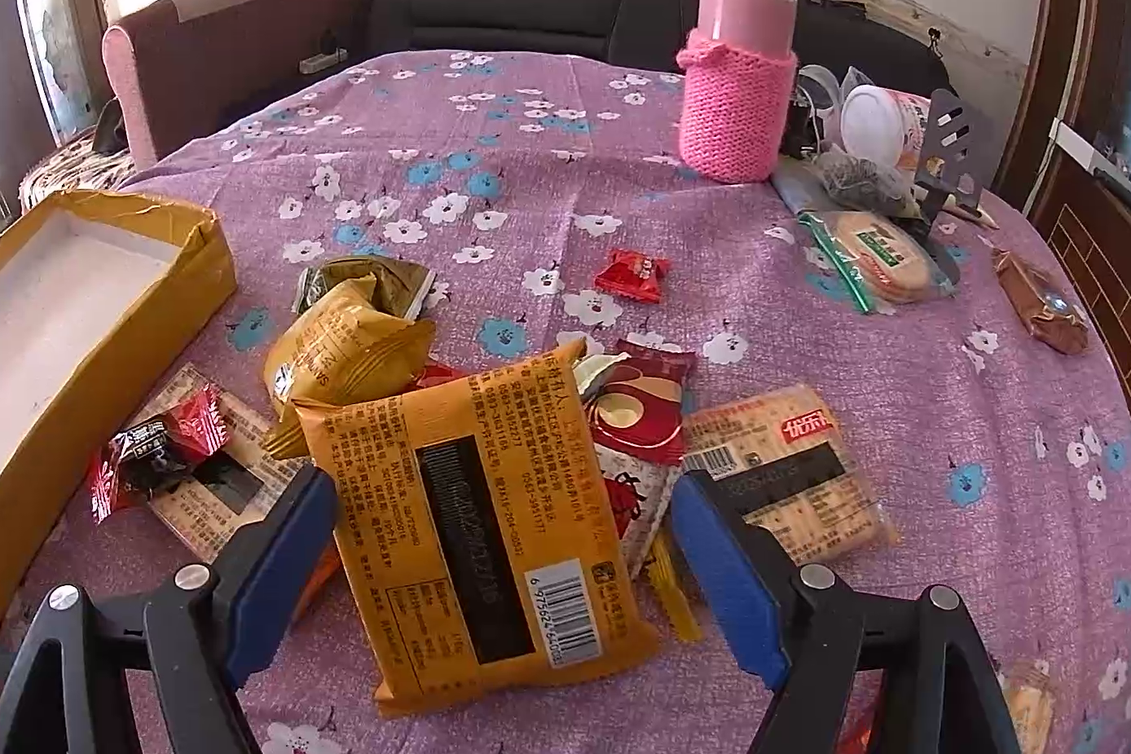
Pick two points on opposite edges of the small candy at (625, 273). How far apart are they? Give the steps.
Actual size ≈ 2.9 cm
Edge pixels: (603, 268), (662, 283)
Size in the image = √((662 - 603)² + (283 - 268)²) = 61 px
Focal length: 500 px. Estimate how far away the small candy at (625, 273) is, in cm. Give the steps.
Distance = focal length × actual size / size in the image = 500 × 2.9 / 61 = 23.8 cm
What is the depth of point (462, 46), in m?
1.320
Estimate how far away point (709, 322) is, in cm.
22.2
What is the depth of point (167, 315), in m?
0.200
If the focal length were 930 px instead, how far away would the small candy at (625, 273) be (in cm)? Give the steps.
Distance = focal length × actual size / size in the image = 930 × 2.9 / 61 = 44.2 cm
